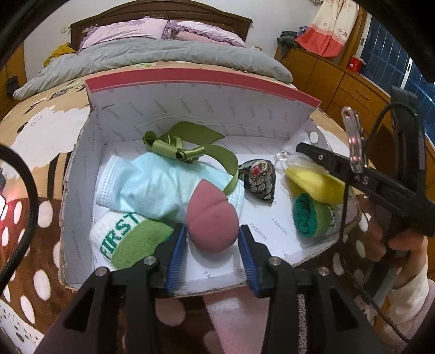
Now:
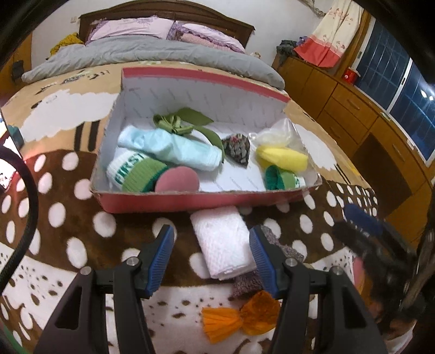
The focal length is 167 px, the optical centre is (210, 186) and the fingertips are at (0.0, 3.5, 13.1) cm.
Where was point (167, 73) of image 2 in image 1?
[150, 78]
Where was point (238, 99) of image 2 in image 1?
[252, 105]
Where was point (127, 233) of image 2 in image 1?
[122, 322]
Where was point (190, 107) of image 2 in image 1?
[190, 120]
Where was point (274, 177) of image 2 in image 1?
[305, 209]
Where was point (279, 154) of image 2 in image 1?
[313, 182]
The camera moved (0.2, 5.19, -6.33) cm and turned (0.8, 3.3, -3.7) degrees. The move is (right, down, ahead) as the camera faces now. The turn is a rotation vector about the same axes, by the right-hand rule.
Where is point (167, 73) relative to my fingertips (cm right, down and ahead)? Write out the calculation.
Match in image 1: (150, 78)
Lens distortion: significant, but it mostly cancels in the depth
With the camera's turn undone = (150, 78) rotated by (-0.8, -3.3, 3.7) degrees = (147, 75)
Shift in x = 147 - 167 = -20 px
Pixels from centre = 147 - 210 = -63 px
Depth = (focal length * move right - pixels from centre * move ahead) / shift = (167 * 0.2 - (-63) * (-6.33)) / (-20) = (33.4 - 398.79) / (-20) = -365.39 / (-20) = 18.3 cm
Right of the camera ≈ -5.8 cm
Down from the camera ≈ -15.3 cm
Offset = (right, down, depth) - fingertips = (-5.8, -15.3, 18.3) - (0.0, 3.5, 13.1) = (-5.8, -18.8, 5.2) cm
If I closed now, would that point be between the fingertips? no
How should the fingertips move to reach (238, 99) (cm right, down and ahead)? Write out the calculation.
Match in image 1: (252, 105)
Lens distortion: too large to triangulate
Depth by eye ≈ 24.2 cm
Right of the camera ≈ 4.5 cm
Down from the camera ≈ -14.0 cm
Offset = (right, down, depth) - fingertips = (4.5, -14.0, 24.2) - (0.0, 3.5, 13.1) = (4.5, -17.5, 11.1) cm
If I closed now, would that point be between the fingertips? no
